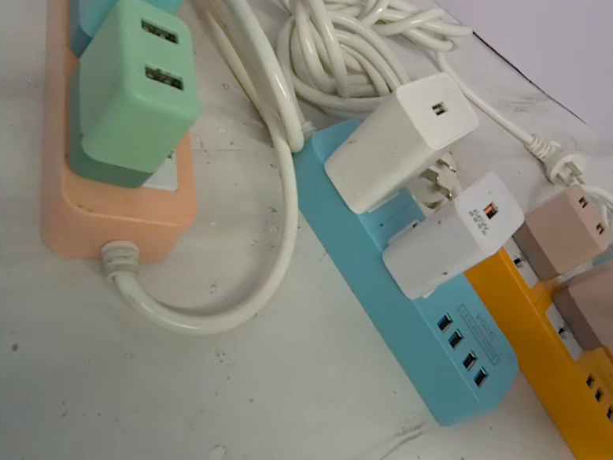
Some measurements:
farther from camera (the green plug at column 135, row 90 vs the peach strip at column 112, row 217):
the peach strip
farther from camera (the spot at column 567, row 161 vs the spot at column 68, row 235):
the spot at column 567, row 161
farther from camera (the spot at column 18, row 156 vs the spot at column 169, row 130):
the spot at column 18, row 156
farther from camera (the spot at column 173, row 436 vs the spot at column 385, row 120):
the spot at column 385, row 120
